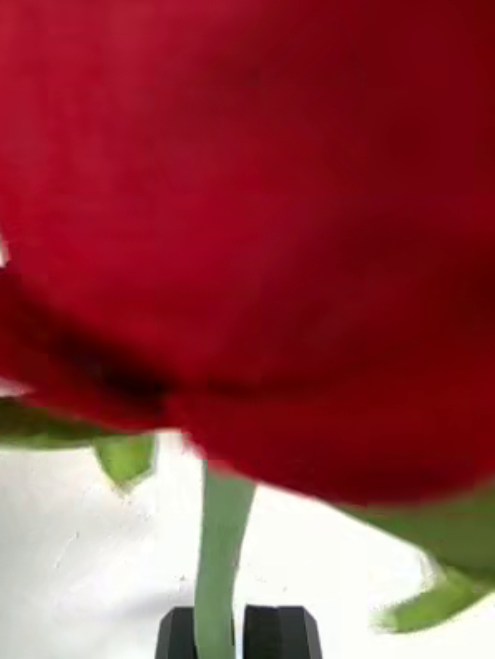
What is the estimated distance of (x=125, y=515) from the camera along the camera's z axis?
11.5cm

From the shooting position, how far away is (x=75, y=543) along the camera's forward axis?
11.6 centimetres

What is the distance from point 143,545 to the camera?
11.7cm

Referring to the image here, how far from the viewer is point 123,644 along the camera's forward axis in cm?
12.3

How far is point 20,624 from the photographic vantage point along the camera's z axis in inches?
4.73

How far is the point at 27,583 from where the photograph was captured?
117 millimetres
